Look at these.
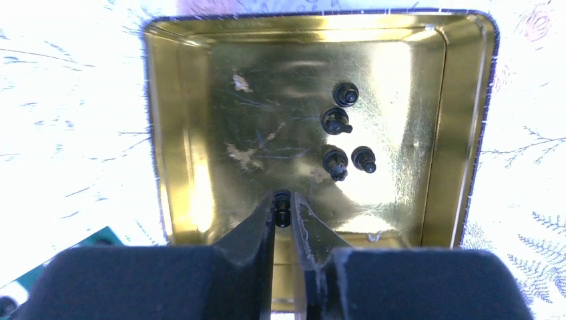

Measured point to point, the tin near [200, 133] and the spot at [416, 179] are six inches apart.
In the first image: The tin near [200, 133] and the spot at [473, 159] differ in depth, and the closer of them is the spot at [473, 159].
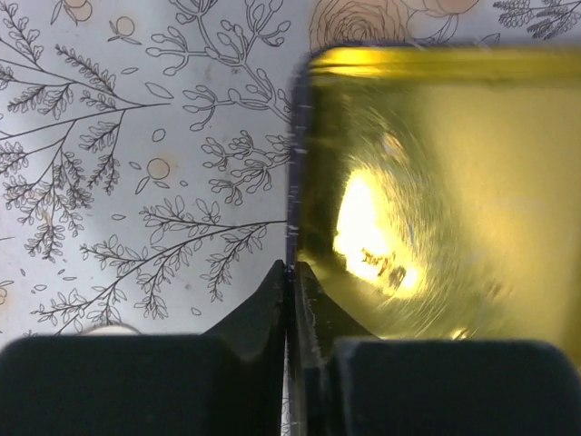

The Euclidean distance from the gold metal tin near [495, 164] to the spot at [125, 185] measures six inches.
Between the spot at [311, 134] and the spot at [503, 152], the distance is three inches.
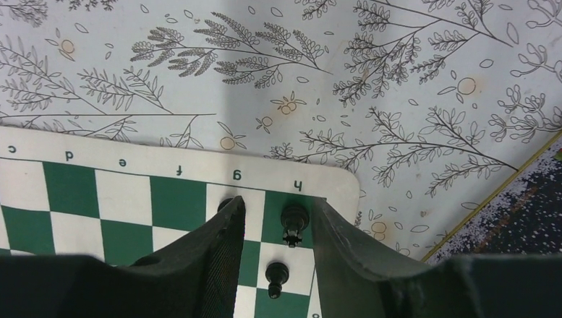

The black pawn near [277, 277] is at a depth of eight inches.
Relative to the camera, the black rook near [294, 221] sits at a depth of seven inches.
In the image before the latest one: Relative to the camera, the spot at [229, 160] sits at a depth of six inches.
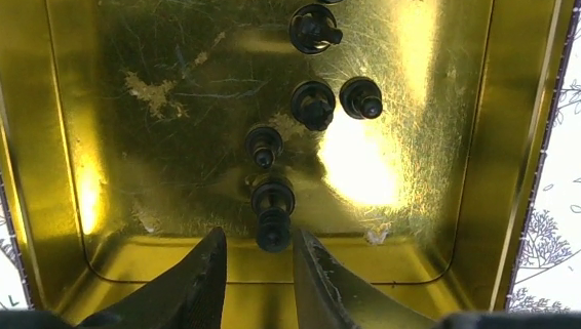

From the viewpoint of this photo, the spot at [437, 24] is seven inches away.
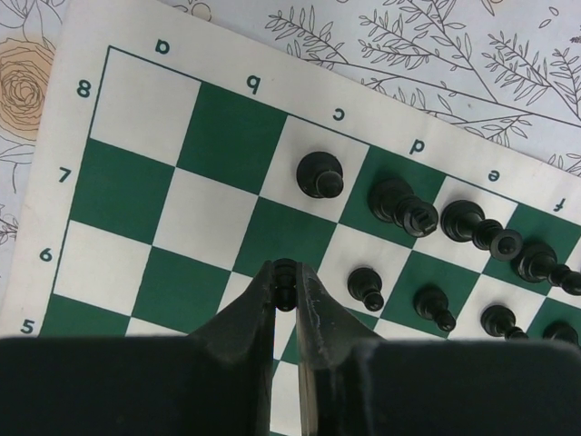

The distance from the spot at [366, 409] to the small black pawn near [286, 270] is four inches.
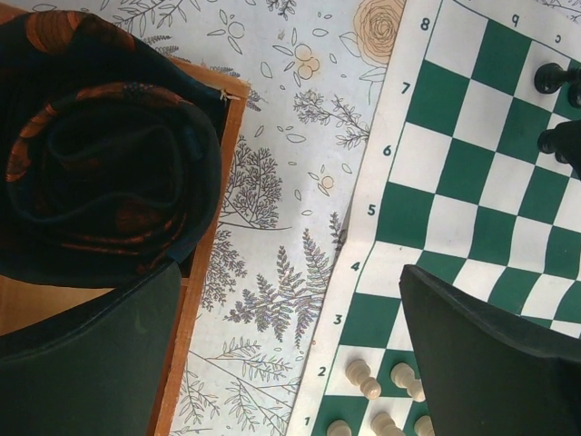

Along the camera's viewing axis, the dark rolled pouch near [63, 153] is five inches out.
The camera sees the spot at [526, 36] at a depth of ten inches.
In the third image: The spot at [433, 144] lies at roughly seven inches from the camera.
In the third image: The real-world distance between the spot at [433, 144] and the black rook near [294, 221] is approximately four inches.
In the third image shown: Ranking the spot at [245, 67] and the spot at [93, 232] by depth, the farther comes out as the spot at [93, 232].
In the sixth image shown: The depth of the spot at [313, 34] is eight inches.
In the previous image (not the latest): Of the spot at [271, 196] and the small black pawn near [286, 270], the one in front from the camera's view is the small black pawn near [286, 270].
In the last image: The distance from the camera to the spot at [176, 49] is eight inches.
